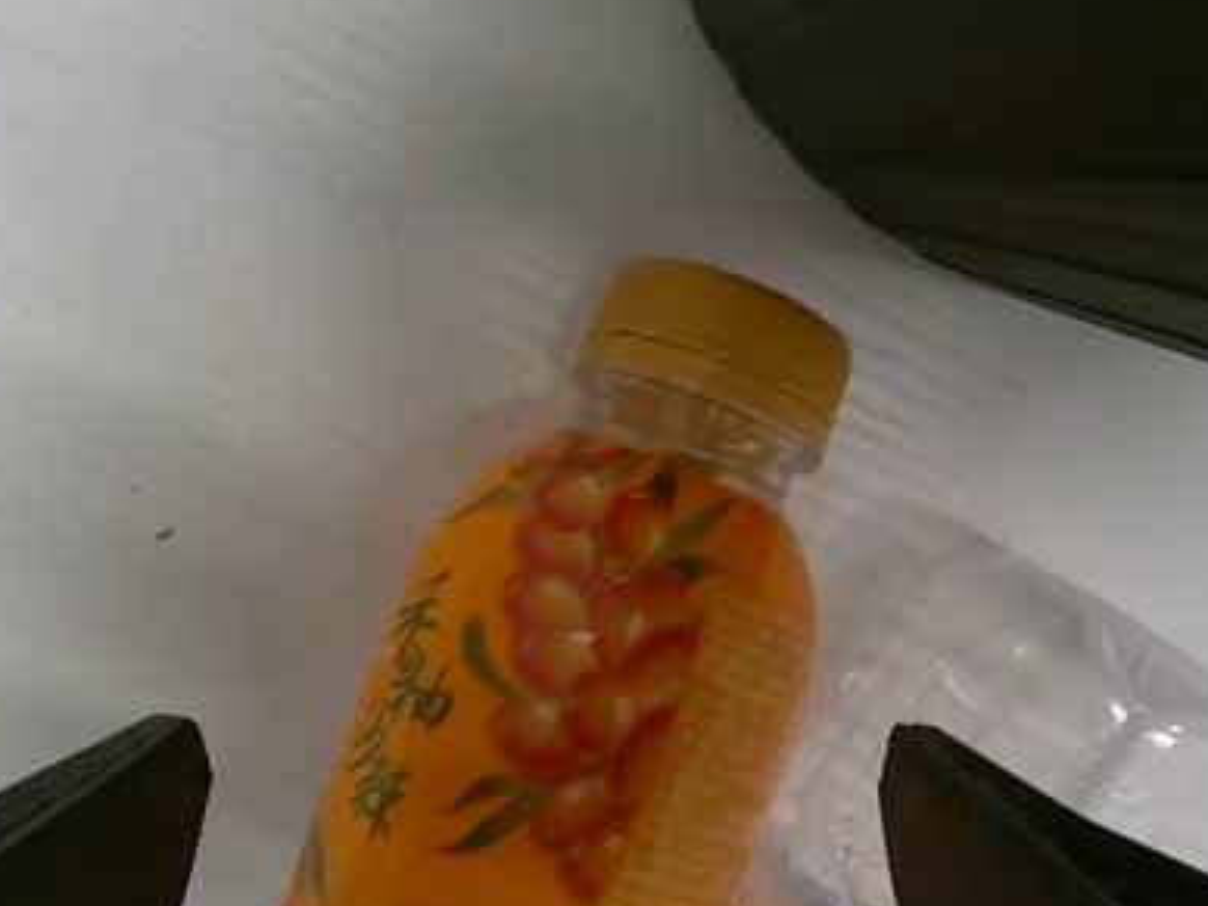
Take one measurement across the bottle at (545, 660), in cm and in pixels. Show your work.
Real span ≈ 5.8 cm
Edge pixels: (399, 604), (782, 752)
Span in pixels = √((782 − 399)² + (752 − 604)²) = 411 px
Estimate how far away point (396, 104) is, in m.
0.190
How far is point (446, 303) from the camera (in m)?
0.200
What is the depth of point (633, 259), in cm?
20.1
